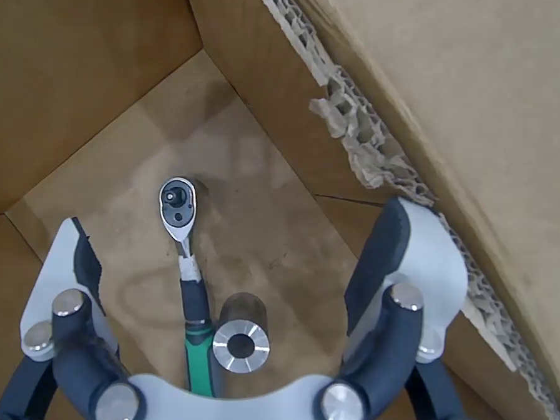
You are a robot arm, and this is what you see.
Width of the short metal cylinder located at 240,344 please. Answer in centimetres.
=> 3.5 centimetres
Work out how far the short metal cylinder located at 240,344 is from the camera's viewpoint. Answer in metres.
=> 0.206 metres
